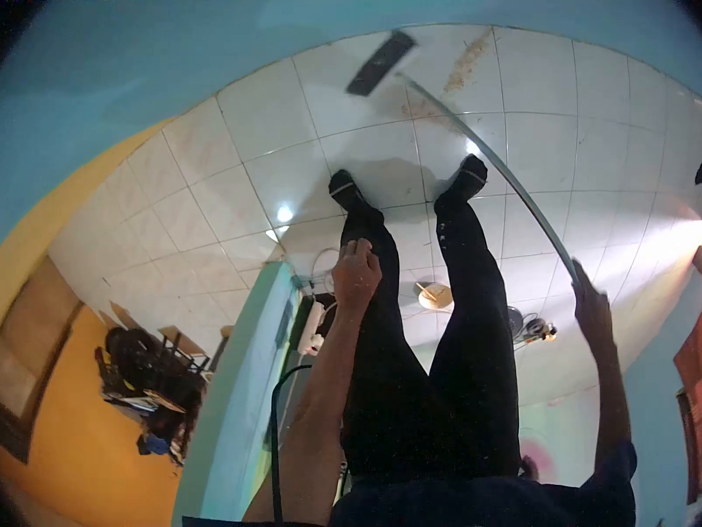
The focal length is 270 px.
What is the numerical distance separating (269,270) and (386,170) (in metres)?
0.627

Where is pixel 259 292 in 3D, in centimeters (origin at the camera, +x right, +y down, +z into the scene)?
(-36.0, 11.0, 102.3)

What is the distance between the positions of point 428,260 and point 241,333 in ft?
2.475

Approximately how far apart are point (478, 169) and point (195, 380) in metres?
2.597

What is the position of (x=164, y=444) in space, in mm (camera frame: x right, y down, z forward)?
(-1787, 1668, 1658)

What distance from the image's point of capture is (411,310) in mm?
1145

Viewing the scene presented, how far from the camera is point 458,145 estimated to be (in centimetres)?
74.9

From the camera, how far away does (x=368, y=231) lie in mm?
828

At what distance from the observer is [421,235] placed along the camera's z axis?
0.983 metres

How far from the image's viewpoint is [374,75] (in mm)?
625

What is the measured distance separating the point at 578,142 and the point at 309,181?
0.990m

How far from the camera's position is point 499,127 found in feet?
2.250

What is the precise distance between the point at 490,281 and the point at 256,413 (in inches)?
31.83

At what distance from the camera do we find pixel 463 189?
82.5cm

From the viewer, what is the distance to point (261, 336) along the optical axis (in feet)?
3.027

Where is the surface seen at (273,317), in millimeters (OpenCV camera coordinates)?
(-305, 207, 1014)

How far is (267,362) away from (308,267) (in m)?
0.449

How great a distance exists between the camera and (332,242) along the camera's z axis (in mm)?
1061
